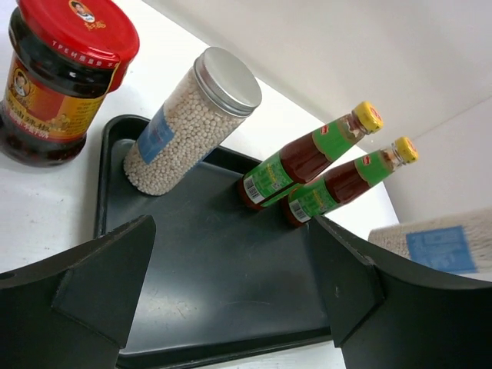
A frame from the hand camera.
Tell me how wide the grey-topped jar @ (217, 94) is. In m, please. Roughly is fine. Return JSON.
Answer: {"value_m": 0.05}
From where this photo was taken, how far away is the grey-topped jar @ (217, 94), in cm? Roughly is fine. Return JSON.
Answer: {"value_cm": 21}
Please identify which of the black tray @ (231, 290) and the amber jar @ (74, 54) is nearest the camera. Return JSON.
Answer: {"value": "amber jar"}
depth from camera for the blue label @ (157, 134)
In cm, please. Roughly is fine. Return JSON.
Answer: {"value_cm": 25}
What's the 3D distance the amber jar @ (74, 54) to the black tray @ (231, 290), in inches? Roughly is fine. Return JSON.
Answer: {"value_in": 10}
